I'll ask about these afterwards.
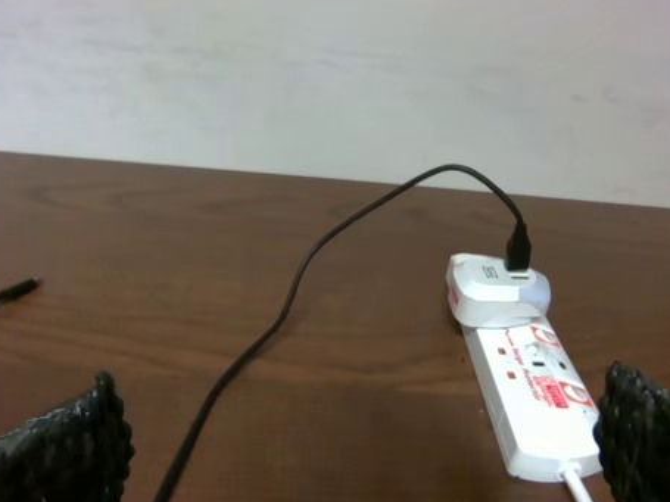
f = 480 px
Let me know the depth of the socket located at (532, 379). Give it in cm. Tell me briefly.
29.9 centimetres from the camera.
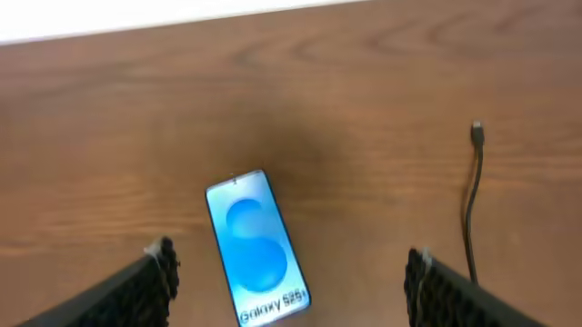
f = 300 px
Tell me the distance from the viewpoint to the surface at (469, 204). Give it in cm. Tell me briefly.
32.5 centimetres from the camera.
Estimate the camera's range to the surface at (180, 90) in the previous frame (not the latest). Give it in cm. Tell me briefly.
Around 56.9 centimetres.
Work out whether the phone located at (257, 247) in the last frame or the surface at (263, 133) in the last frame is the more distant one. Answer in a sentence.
The surface at (263, 133) in the last frame lies farther out.
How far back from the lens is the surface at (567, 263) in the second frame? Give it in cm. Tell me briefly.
Looks like 29.9 centimetres.
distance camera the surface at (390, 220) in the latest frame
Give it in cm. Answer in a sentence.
Its depth is about 32.6 centimetres.
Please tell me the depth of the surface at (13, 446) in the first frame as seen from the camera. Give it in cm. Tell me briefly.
Maybe 7.2 centimetres.
